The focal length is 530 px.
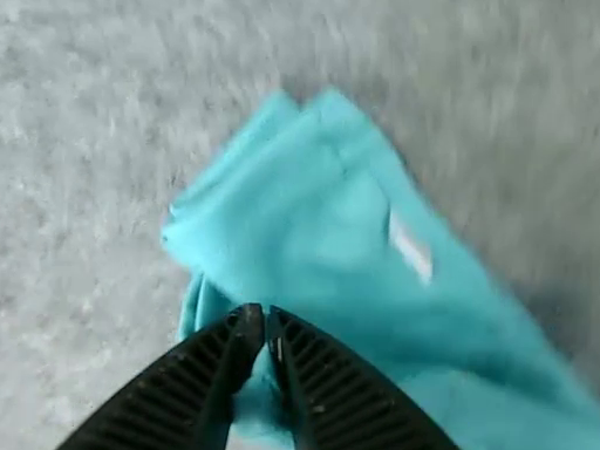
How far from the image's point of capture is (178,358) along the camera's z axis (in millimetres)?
108

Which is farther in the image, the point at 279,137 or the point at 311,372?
the point at 279,137

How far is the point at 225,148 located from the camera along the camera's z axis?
144 mm

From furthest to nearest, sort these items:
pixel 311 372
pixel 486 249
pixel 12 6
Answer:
pixel 486 249, pixel 12 6, pixel 311 372

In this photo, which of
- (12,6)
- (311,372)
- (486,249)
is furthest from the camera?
(486,249)

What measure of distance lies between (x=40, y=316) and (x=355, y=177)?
0.337ft

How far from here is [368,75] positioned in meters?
0.140

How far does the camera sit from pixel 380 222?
143 mm

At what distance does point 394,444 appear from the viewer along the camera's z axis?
0.085 meters

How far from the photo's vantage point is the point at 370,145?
0.463ft

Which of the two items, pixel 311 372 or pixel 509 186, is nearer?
pixel 311 372

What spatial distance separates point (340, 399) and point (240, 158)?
0.068 metres

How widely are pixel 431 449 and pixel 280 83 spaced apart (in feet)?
0.312

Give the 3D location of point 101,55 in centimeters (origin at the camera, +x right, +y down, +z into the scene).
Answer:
(-5.1, -4.3, 13.6)

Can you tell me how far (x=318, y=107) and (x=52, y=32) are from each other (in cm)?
7.0

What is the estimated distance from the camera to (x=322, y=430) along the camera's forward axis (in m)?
0.089

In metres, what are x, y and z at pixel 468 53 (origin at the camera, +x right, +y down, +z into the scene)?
(0.043, -0.044, 0.139)

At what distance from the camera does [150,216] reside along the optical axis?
150mm

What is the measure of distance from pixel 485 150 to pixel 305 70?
5.4cm

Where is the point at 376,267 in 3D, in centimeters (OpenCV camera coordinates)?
(2.1, 1.2, 14.5)

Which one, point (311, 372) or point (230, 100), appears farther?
point (230, 100)

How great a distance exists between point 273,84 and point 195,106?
0.071 ft

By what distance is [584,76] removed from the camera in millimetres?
142
